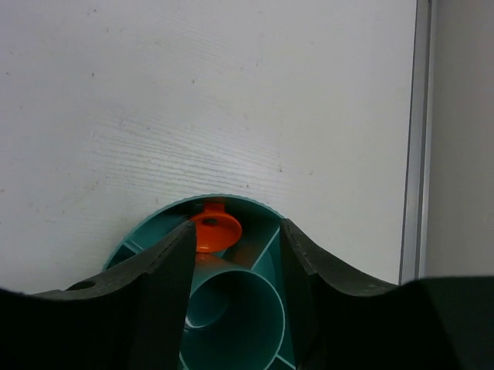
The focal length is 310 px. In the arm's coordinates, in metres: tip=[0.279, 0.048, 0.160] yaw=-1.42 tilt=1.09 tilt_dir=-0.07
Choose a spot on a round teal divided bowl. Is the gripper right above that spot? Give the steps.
Round teal divided bowl: at (235, 327)
Spot straight below the gripper: (186, 233)
Offset right in the image ≈ 0.028 m
Offset up in the image ≈ -0.071 m
Image right, in the arm's axes = (cos(yaw), sin(yaw)) = (cos(-1.42), sin(-1.42)) = (0.150, -0.989)
Image up, in the arm's axes = (-sin(yaw), cos(yaw)) = (0.989, 0.150)
Move = offset right × image right + offset up × image up = 0.028 × (0.150, -0.989) + (-0.071) × (0.989, 0.150) = (-0.066, -0.038) m
New position = tip + move = (0.279, 0.048) + (-0.066, -0.038) = (0.213, 0.010) m
Length of the move = √((-0.066)² + (-0.038)²) = 0.076 m
Lined up (within 0.02 m)? 0.076 ≥ 0.02, so no
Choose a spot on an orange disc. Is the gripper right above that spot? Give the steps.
Orange disc: at (218, 230)
Spot straight below the gripper: (186, 233)
Offset right in the image ≈ 0.015 m
Offset up in the image ≈ 0.001 m
Image right, in the arm's axes = (cos(yaw), sin(yaw)) = (cos(-1.42), sin(-1.42)) = (0.150, -0.989)
Image up, in the arm's axes = (-sin(yaw), cos(yaw)) = (0.989, 0.150)
Move = offset right × image right + offset up × image up = 0.015 × (0.150, -0.989) + 0.001 × (0.989, 0.150) = (0.003, -0.015) m
New position = tip + move = (0.279, 0.048) + (0.003, -0.015) = (0.282, 0.033) m
Length of the move = √(0.003² + (-0.015)²) = 0.015 m
Lined up (within 0.02 m)? 0.015 < 0.02, so yes
